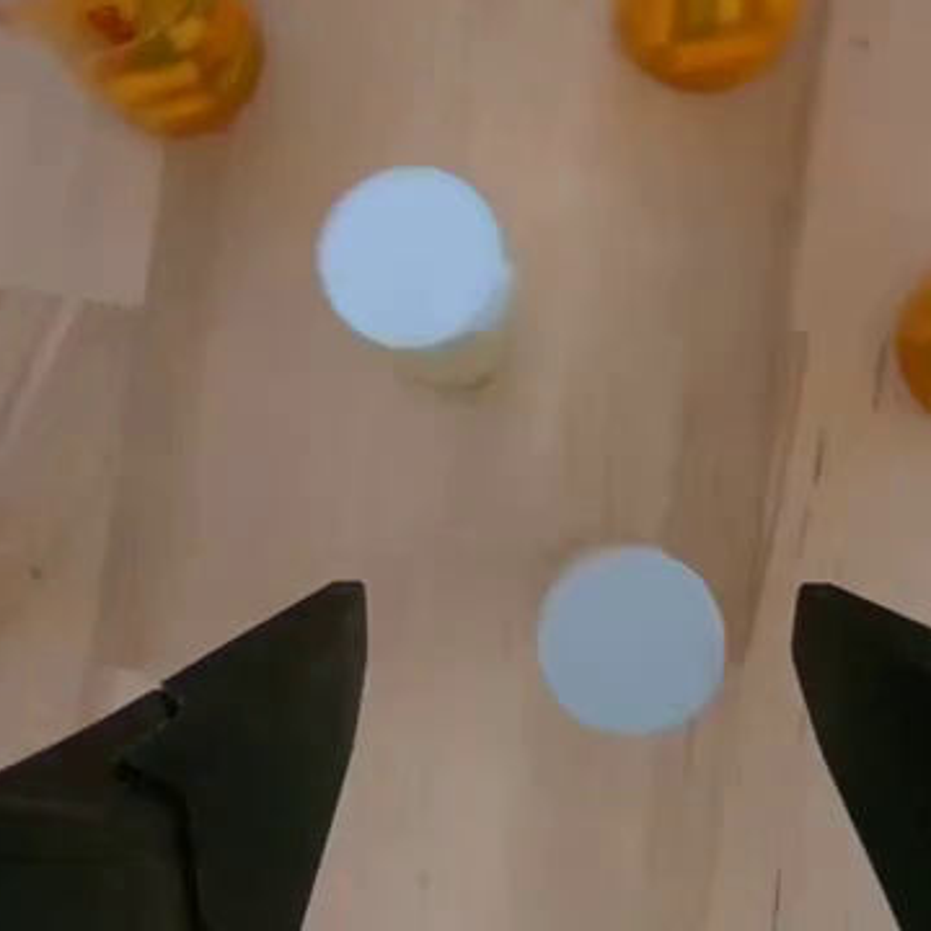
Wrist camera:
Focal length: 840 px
Operator: In standard image coordinates, where y grows downward, which of the round white cap at (629, 611) or the bottle at (704, 42) has the larger y value?
Robot: the round white cap
Operator: Would the round white cap at (629, 611) be in the half of this photo touching the neighbouring image if the neighbour went on the left?
Robot: no
Operator: If this photo were printed as a transparency, would the round white cap at (629, 611) appear on the left or right when viewed face-down?
Robot: left
Operator: In which direction, left or right, would the bottle at (704, 42) travel across the frame if it were taken away from the middle?
Robot: right
Operator: If you cut the photo in half but wanted to keep the bottle at (704, 42), which half would you keep, left or right?
Robot: right
